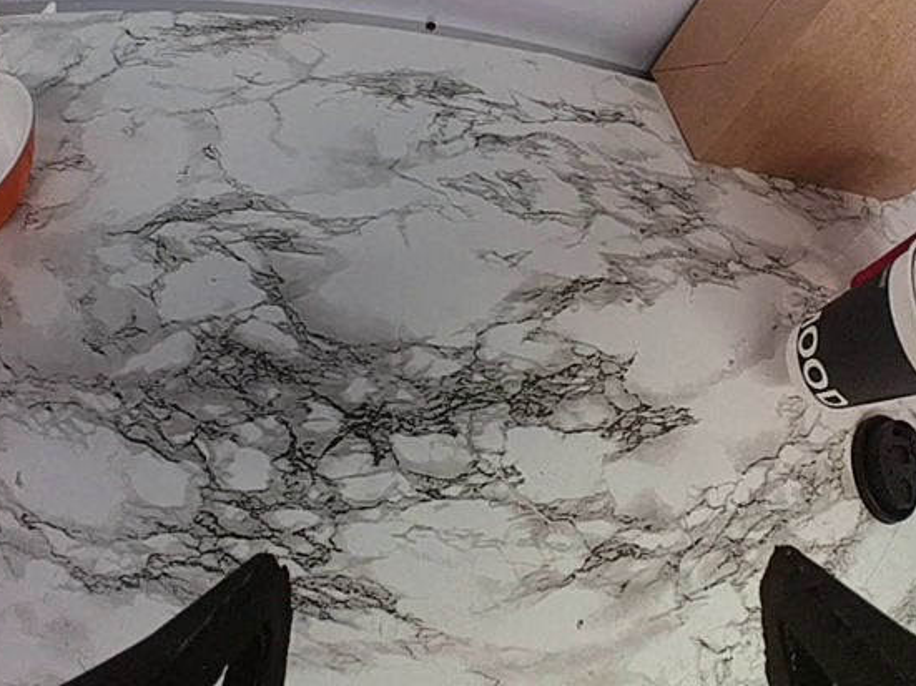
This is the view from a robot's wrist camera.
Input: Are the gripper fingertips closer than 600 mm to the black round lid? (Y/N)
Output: Y.
